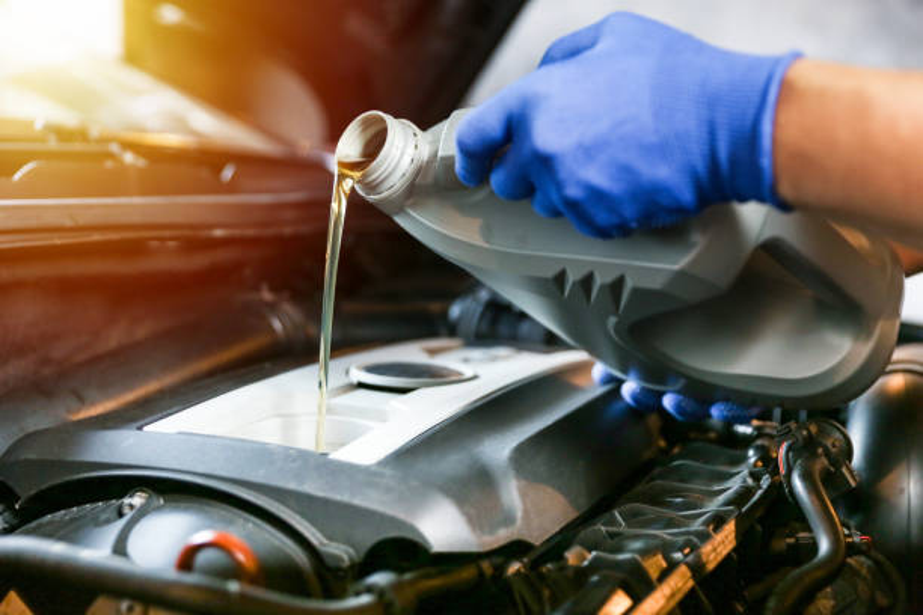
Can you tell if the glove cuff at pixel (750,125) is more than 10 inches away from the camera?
yes
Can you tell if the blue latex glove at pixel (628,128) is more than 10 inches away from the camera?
yes
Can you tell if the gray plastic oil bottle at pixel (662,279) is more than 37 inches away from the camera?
no
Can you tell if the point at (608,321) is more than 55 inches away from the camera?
no
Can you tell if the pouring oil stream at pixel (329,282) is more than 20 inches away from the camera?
yes
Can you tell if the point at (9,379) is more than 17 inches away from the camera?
yes
